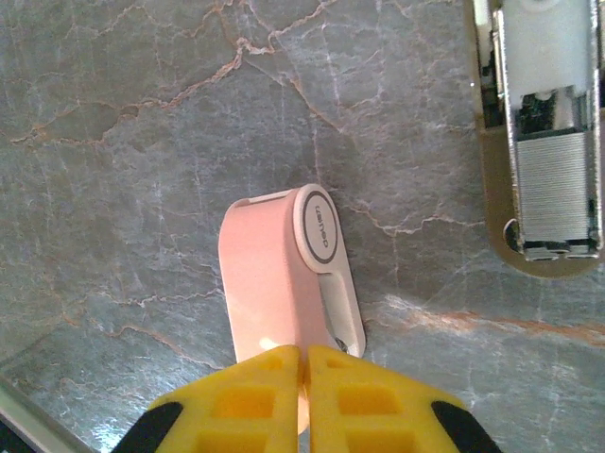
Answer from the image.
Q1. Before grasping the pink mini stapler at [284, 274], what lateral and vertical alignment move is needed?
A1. Left by 0.6 cm, then up by 2.1 cm.

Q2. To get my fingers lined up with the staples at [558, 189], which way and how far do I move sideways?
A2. Right by 5.2 cm.

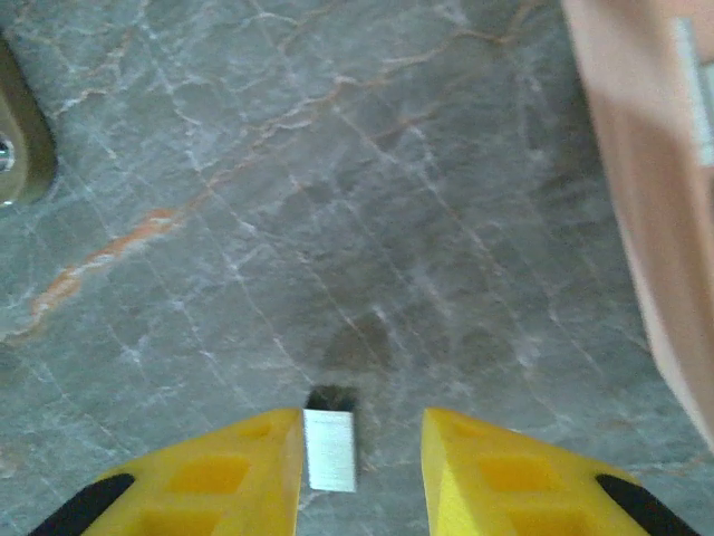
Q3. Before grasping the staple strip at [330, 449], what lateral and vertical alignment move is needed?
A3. Left by 0.8 cm, then down by 1.9 cm.

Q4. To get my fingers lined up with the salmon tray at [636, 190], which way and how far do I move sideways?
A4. Right by 5.5 cm.

